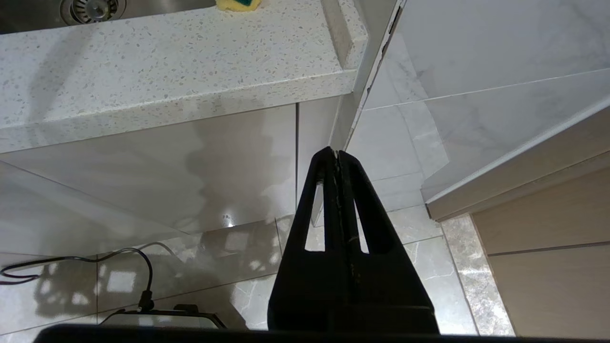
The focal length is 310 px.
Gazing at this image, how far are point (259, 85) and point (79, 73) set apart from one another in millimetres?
165

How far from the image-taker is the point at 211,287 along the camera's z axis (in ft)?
3.596

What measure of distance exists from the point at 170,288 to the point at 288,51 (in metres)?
1.065

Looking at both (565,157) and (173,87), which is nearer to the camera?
(173,87)

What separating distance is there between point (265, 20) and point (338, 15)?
0.076 m

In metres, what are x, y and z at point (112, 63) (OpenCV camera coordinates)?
(-0.181, -0.102, 0.286)

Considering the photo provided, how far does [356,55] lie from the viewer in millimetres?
277

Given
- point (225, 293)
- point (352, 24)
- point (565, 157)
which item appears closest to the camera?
point (352, 24)

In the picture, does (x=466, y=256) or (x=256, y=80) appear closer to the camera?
(x=256, y=80)

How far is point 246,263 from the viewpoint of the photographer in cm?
108.7

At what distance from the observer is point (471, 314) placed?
1.149m

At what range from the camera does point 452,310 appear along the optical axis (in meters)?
1.144

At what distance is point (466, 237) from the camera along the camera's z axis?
3.942 ft

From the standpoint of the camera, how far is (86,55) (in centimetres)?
28.7

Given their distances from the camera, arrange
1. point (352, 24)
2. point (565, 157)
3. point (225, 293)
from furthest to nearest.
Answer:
1. point (225, 293)
2. point (565, 157)
3. point (352, 24)

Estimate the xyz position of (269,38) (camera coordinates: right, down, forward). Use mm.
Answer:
(-35, -131, 302)

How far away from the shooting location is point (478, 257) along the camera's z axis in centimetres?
118.5

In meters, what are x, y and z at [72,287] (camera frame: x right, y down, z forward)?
(-0.819, 0.405, 1.072)

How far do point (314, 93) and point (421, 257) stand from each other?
1041mm

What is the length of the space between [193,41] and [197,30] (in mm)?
13

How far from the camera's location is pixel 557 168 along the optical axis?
0.665 meters

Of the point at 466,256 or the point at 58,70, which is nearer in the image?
the point at 58,70

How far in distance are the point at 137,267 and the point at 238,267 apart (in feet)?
1.223
